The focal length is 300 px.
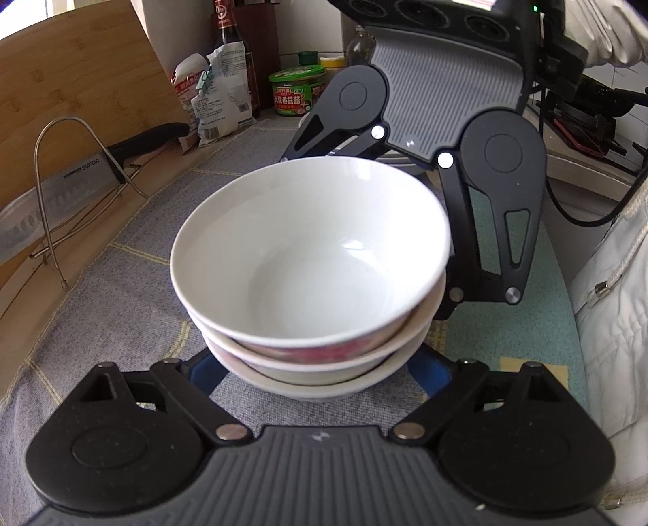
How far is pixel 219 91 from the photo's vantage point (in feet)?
1.284

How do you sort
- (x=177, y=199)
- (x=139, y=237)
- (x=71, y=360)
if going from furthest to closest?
(x=177, y=199), (x=139, y=237), (x=71, y=360)

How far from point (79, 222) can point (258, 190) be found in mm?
300

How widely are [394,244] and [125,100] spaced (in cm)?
36.2

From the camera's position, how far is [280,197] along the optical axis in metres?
0.147

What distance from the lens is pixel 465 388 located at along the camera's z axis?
3.11 inches

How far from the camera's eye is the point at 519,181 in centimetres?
10.4

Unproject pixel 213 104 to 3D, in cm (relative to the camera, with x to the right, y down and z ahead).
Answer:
(-16.6, -25.8, 39.4)

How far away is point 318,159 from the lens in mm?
142

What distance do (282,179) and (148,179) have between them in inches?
12.74

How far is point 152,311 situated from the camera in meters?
0.199

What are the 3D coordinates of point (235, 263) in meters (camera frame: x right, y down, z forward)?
(-0.040, -0.004, 0.136)

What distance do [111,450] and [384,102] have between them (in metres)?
0.174

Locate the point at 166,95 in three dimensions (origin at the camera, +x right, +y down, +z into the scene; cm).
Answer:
(-21.1, -24.2, 32.3)

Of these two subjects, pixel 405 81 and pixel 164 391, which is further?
pixel 405 81

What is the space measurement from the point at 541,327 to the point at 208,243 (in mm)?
211

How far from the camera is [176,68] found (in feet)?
1.252

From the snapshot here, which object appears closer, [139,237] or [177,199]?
[139,237]

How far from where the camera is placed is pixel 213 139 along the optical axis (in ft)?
1.391

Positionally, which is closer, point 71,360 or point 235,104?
point 71,360

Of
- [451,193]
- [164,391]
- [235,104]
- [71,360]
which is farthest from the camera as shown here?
[235,104]

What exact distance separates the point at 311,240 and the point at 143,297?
0.495 feet

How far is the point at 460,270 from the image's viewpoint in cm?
12.8
